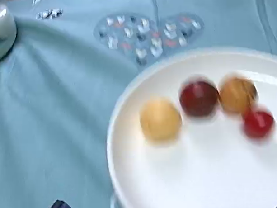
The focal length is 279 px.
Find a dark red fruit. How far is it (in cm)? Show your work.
Position in the image: (199, 98)
Endpoints: (179, 98), (218, 98)
Size in the image = 218 - 179 = 39 px
Actual size ≈ 3.9 cm
Depth = focal length × actual size / size in the image = 279 × 3.9 / 39 = 27.9 cm
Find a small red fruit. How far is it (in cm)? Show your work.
Position in the image: (259, 122)
Endpoints: (242, 120), (274, 126)
Size in the image = √((274 - 242)² + (126 - 120)²) = 33 px
Actual size ≈ 3.2 cm
Depth = focal length × actual size / size in the image = 279 × 3.2 / 33 = 27.1 cm
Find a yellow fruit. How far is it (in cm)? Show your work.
Position in the image: (161, 120)
Endpoints: (158, 98), (163, 143)
Size in the image = √((163 - 158)² + (143 - 98)²) = 45 px
Actual size ≈ 4.3 cm
Depth = focal length × actual size / size in the image = 279 × 4.3 / 45 = 26.7 cm
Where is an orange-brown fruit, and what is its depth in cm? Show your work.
Position in the image: (236, 94)
Endpoints: (236, 115), (238, 75)
Size in the image = √((238 - 236)² + (115 - 75)²) = 40 px
Actual size ≈ 4.1 cm
Depth = focal length × actual size / size in the image = 279 × 4.1 / 40 = 28.6 cm
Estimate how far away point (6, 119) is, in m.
0.293
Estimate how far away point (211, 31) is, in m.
0.402
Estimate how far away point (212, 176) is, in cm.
24.7
